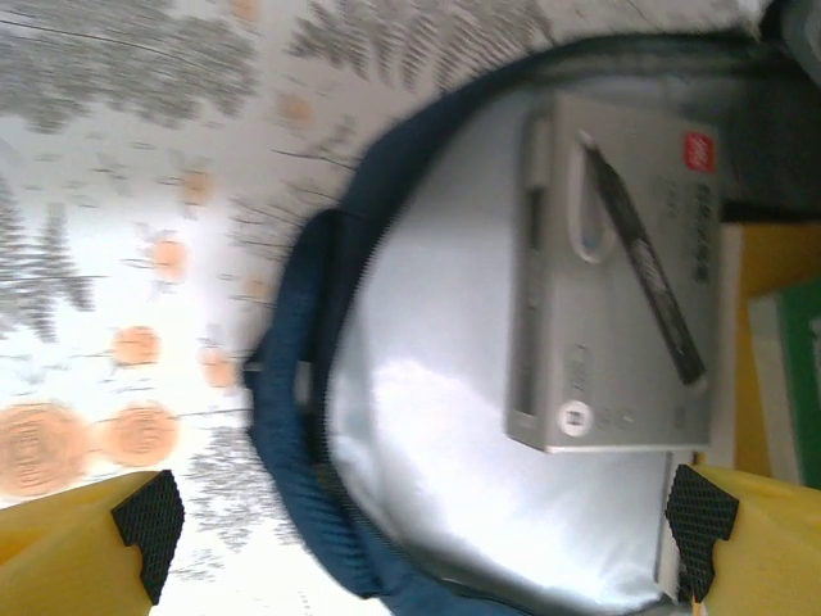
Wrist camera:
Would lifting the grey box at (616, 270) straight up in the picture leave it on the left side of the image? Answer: no
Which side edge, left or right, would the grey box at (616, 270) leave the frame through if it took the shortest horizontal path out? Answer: right
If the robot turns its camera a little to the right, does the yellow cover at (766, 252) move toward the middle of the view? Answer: yes
